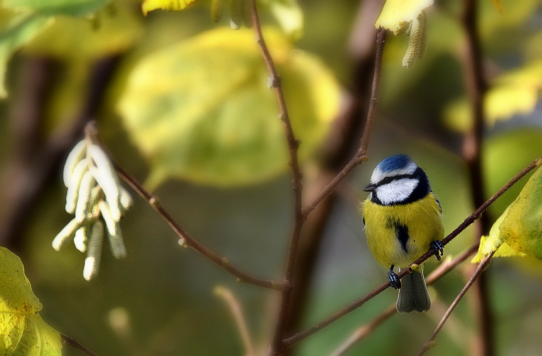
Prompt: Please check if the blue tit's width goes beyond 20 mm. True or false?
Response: true

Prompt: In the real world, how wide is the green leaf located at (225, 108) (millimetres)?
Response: 122 mm wide.

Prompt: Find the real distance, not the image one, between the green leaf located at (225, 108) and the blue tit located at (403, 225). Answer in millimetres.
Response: Roughly 169 mm.

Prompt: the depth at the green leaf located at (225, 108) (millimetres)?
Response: It's 608 mm away.

